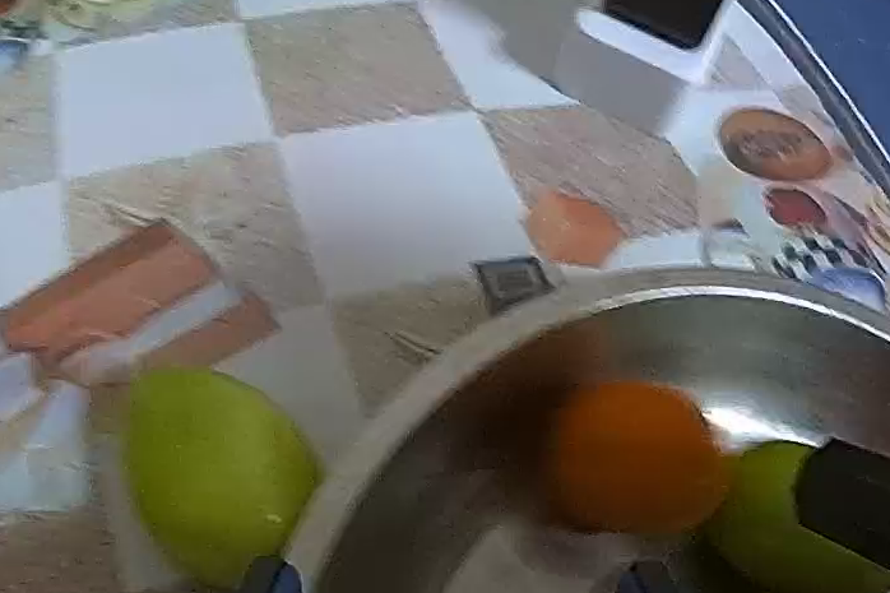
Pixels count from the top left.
<question>How wide is the small orange at 638,459, so I know how far to open the claw?
1. 1.5 inches 2. 0.9 inches</question>
<answer>1. 1.5 inches</answer>
<question>Estimate how far the smooth green egg-shaped fruit at 219,471 lies from the steel bowl at 432,563 in the physical scene.
1. 1.1 inches 2. 4.1 inches 3. 2.1 inches 4. 0.5 inches</question>
<answer>3. 2.1 inches</answer>
